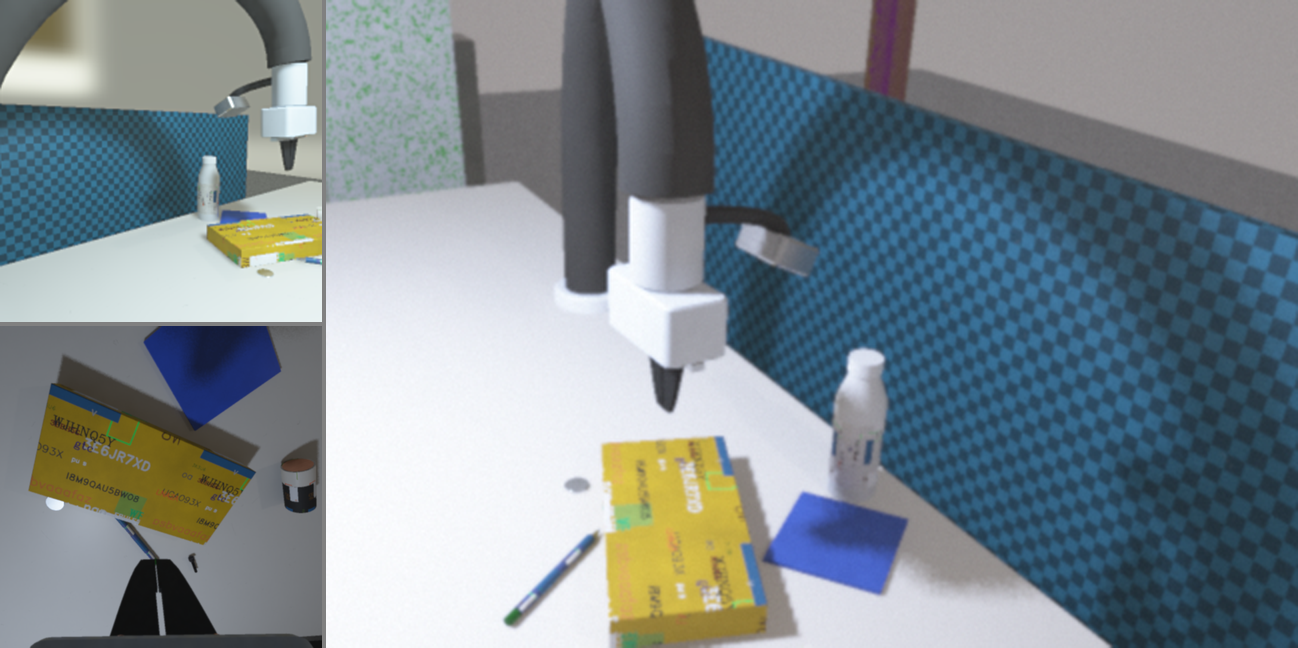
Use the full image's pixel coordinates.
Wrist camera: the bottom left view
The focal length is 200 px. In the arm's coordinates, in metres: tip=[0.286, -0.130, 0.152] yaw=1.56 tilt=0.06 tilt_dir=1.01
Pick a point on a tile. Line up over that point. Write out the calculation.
Tile: pixel (212, 365)
Where the gripper would land: (143, 489)
Offset right in the image ≈ 0.070 m
Offset up in the image ≈ 0.123 m
Image right, in the arm's axes = (cos(yaw), sin(yaw)) = (cos(1.56), sin(1.56)) = (0.011, 1.000)
Image up, in the arm's axes = (-sin(yaw), cos(yaw)) = (-1.000, 0.011)
Move = offset right × image right + offset up × image up = 0.070 × (0.011, 1.000) + 0.123 × (-1.000, 0.011) = (-0.122, 0.071) m
New position = tip + move = (0.286, -0.130) + (-0.122, 0.071) = (0.164, -0.059) m
Length of the move = √((-0.122)² + 0.071²) = 0.141 m
Lined up before the move (within 0.02 m)? 0.141 ≥ 0.02, so no
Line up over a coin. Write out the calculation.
Coin: pixel (54, 503)
Where the gripper would land: (143, 489)
Offset right in the image ≈ -0.113 m
Offset up in the image ≈ -0.030 m
Image right, in the arm's axes = (cos(yaw), sin(yaw)) = (cos(1.56), sin(1.56)) = (0.011, 1.000)
Image up, in the arm's axes = (-sin(yaw), cos(yaw)) = (-1.000, 0.011)
Move = offset right × image right + offset up × image up = -0.113 × (0.011, 1.000) + (-0.030) × (-1.000, 0.011) = (0.029, -0.113) m
New position = tip + move = (0.286, -0.130) + (0.029, -0.113) = (0.315, -0.243) m
Length of the move = √(0.029² + (-0.113)²) = 0.117 m
Lined up before the move (within 0.02 m)? 0.117 ≥ 0.02, so no
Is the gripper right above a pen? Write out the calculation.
Pen: pixel (136, 539)
Where the gripper would land: (143, 489)
Offset right in the image ≈ -0.008 m
Offset up in the image ≈ -0.088 m
Image right, in the arm's axes = (cos(yaw), sin(yaw)) = (cos(1.56), sin(1.56)) = (0.011, 1.000)
Image up, in the arm's axes = (-sin(yaw), cos(yaw)) = (-1.000, 0.011)
Move = offset right × image right + offset up × image up = -0.008 × (0.011, 1.000) + (-0.088) × (-1.000, 0.011) = (0.088, -0.009) m
New position = tip + move = (0.286, -0.130) + (0.088, -0.009) = (0.374, -0.139) m
Length of the move = √(0.088² + (-0.009)²) = 0.088 m
Lined up (within 0.02 m)? 0.088 ≥ 0.02, so no
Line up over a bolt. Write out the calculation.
Bolt: pixel (192, 561)
Where the gripper would land: (143, 489)
Offset right in the image ≈ 0.076 m
Offset up in the image ≈ -0.134 m
Image right, in the arm's axes = (cos(yaw), sin(yaw)) = (cos(1.56), sin(1.56)) = (0.011, 1.000)
Image up, in the arm's axes = (-sin(yaw), cos(yaw)) = (-1.000, 0.011)
Move = offset right × image right + offset up × image up = 0.076 × (0.011, 1.000) + (-0.134) × (-1.000, 0.011) = (0.135, 0.075) m
New position = tip + move = (0.286, -0.130) + (0.135, 0.075) = (0.421, -0.055) m
Length of the move = √(0.135² + 0.075²) = 0.154 m
Lined up before the move (within 0.02 m)? 0.154 ≥ 0.02, so no
